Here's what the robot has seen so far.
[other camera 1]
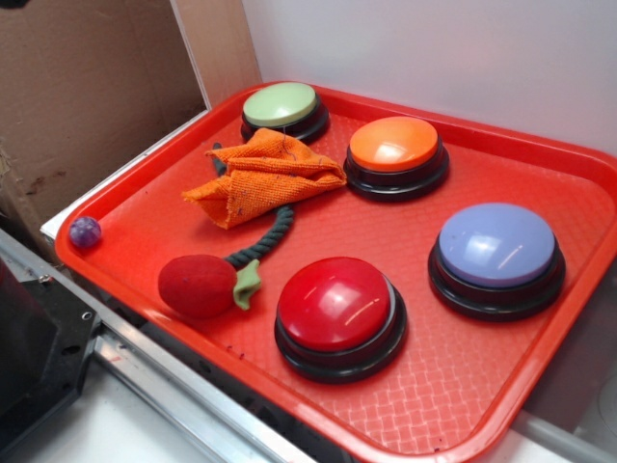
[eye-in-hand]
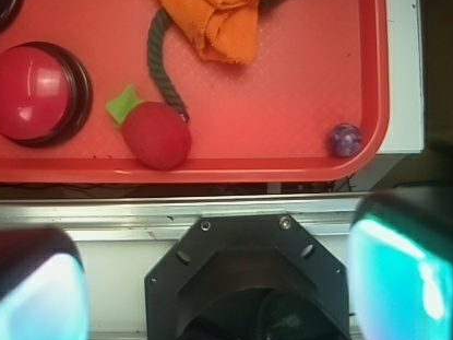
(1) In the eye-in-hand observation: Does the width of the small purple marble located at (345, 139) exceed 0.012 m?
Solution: yes
